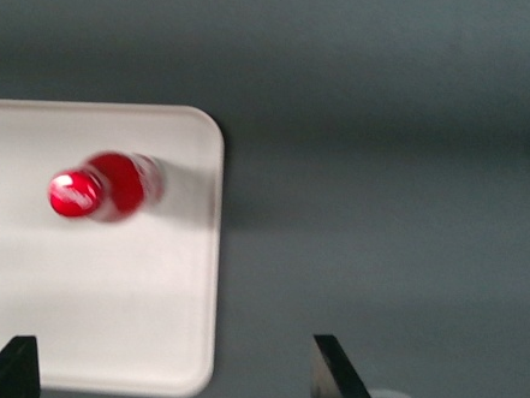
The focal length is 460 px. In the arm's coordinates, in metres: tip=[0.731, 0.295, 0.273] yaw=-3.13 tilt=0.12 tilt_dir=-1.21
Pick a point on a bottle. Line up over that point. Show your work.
Bottle: at (117, 183)
Spot straight below the gripper: (202, 236)
Offset right in the picture ≈ -0.043 m
Offset up in the picture ≈ 0.053 m
Picture right, in the arm's axes = (cos(yaw), sin(yaw)) = (cos(-3.13), sin(-3.13)) = (-1.000, -0.012)
Picture up, in the arm's axes = (-sin(yaw), cos(yaw)) = (0.012, -1.000)
Move = offset right · picture right + offset up · picture up = -0.043 · (-1.000, -0.012) + 0.053 · (0.012, -1.000) = (0.044, -0.052) m
Target = tip + move = (0.731, 0.295) + (0.044, -0.052) = (0.775, 0.243) m
Length of the move = √(0.044² + (-0.052)²) = 0.068 m
Lined up before moving (within 0.02 m)? 0.068 ≥ 0.02, so no
